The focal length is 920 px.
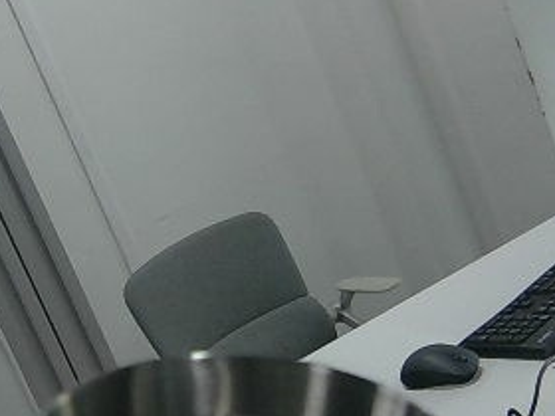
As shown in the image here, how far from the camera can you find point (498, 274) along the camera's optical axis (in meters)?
1.543

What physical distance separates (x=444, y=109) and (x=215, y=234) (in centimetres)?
86.2

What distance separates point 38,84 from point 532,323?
1.717 metres

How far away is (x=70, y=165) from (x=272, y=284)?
0.754 meters

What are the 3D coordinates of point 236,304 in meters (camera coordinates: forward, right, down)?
(2.176, -0.096, 0.227)

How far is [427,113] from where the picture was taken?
2741mm

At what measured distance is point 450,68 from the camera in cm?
260.3

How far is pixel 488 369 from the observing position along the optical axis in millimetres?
1223

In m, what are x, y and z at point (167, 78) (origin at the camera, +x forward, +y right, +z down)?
(2.744, -0.327, -0.387)

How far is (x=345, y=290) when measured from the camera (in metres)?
2.210

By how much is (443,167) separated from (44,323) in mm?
2252

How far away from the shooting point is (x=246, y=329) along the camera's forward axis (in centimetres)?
217.4

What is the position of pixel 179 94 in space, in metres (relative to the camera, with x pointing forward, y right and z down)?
(2.761, -0.293, -0.341)

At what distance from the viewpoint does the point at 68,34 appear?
2.604 metres

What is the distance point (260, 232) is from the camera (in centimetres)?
223.2

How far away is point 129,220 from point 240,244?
0.593 metres

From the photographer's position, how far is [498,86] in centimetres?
251.6
